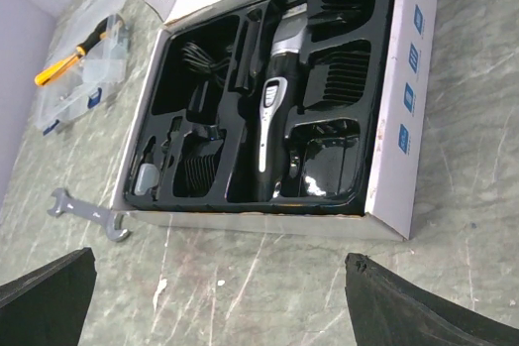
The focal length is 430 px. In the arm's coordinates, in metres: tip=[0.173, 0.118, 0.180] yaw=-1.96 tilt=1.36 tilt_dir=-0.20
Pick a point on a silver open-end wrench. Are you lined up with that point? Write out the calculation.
Silver open-end wrench: at (100, 215)
Spot straight below the gripper: (408, 319)
Error right in the picture ≈ -0.360 m
Error up in the picture ≈ 0.166 m
Picture right, in the arm's axes = (cos(yaw), sin(yaw)) = (cos(-1.96), sin(-1.96)) = (-0.379, -0.925)
Picture up, in the arm's axes = (-sin(yaw), cos(yaw)) = (0.925, -0.379)
Move = error right · picture right + error up · picture up = -0.360 · (-0.379, -0.925) + 0.166 · (0.925, -0.379) = (0.290, 0.270) m
Goal = tip + move = (0.173, 0.118) + (0.290, 0.270) = (0.463, 0.388) m
Distance to move = √(0.290² + 0.270²) = 0.396 m
Lined up (within 0.02 m)? 0.396 ≥ 0.02, so no
